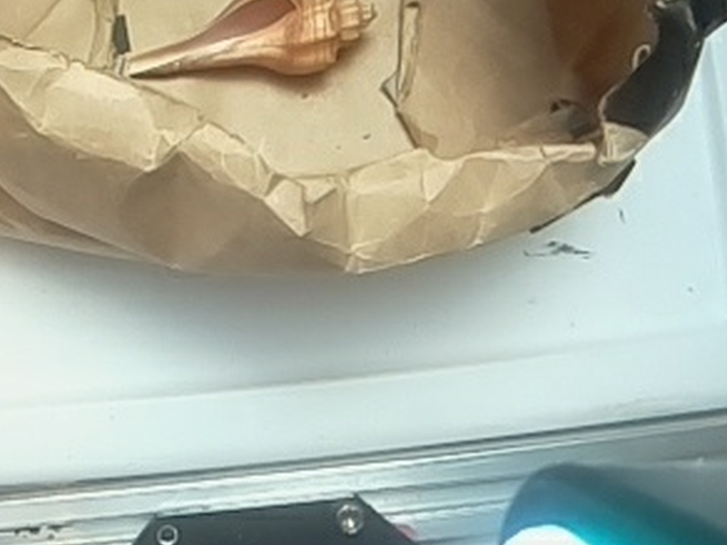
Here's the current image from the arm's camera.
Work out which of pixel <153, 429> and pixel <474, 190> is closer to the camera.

pixel <474, 190>

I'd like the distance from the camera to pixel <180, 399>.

283 mm

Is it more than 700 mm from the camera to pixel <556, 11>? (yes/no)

no

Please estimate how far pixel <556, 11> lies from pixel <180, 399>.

198 mm

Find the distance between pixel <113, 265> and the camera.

280 mm

